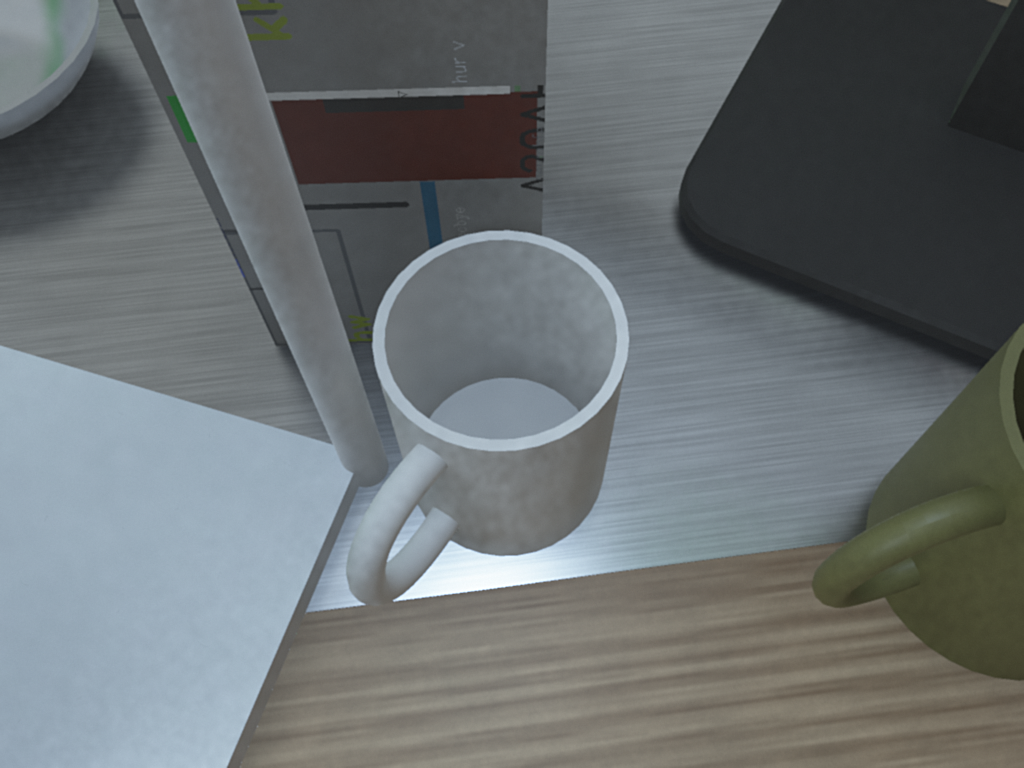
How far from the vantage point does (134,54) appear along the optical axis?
40.0 cm

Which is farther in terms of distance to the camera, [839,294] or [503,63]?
[839,294]

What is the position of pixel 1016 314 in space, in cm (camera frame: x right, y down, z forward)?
(17.5, -2.4, 32.1)

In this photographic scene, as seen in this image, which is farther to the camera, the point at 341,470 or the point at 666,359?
the point at 666,359

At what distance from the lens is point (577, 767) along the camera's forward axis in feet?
0.87

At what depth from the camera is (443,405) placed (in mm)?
314

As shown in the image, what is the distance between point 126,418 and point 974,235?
11.97 inches

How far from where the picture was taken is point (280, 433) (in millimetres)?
302

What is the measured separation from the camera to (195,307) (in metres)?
0.34

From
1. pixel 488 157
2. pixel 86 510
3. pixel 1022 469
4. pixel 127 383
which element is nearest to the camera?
pixel 1022 469

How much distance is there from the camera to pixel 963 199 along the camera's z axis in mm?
345

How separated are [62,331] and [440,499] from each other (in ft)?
0.55

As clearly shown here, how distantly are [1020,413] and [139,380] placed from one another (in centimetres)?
28.9

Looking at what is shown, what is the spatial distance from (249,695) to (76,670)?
0.05m

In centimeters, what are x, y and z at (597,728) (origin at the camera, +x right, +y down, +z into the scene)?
(2.5, 10.0, 26.9)

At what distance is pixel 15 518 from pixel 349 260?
0.433ft

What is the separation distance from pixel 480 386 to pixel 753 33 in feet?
0.69

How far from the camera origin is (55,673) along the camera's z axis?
0.876 feet

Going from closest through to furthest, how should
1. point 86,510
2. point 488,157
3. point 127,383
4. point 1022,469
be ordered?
point 1022,469 < point 488,157 < point 86,510 < point 127,383

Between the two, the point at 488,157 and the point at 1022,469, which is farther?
the point at 488,157

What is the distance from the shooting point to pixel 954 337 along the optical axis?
32.1 cm

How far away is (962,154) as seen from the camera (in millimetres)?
355

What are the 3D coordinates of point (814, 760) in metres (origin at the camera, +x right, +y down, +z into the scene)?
(0.086, 0.108, 0.265)
